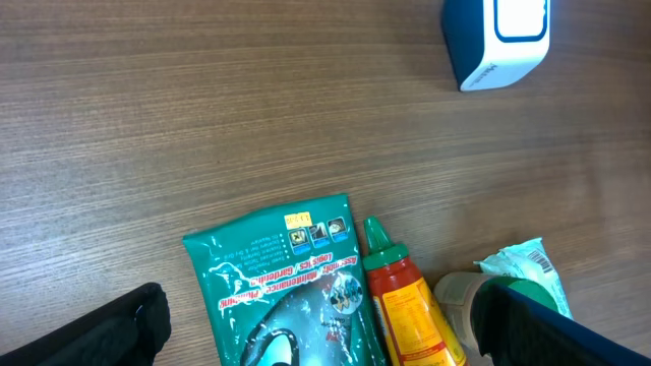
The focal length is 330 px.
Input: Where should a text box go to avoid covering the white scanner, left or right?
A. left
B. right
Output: A
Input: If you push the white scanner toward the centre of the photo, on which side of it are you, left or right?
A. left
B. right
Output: B
